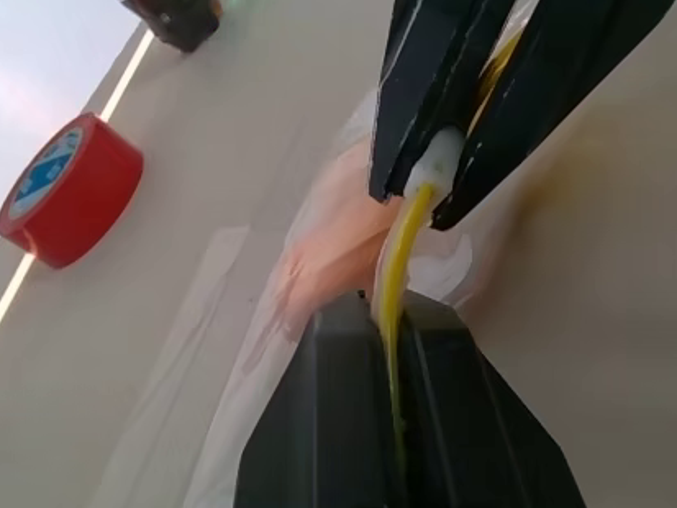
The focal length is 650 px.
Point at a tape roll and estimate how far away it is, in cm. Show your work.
Pixel: (66, 200)
Opposite edges: (26, 249), (118, 134)
Span in the image = √((118 − 26)² + (249 − 134)²) = 147 px
Actual span ≈ 10.1 cm
Distance = focal length × actual span ÷ span in the image = 650 × 10.1 ÷ 147 = 44.7 cm
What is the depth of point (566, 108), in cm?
8.2
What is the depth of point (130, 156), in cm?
45.6
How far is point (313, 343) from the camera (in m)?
0.077
